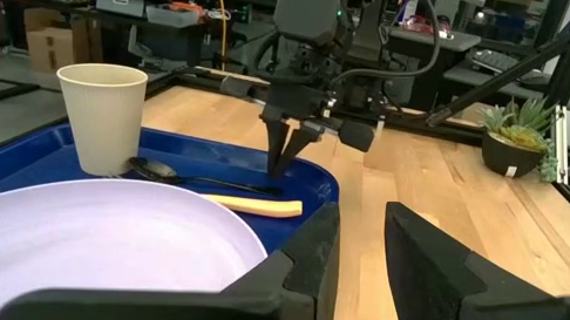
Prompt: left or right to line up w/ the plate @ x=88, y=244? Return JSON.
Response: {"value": "left"}

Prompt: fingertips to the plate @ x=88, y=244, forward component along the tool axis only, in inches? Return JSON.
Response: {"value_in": 7.0}

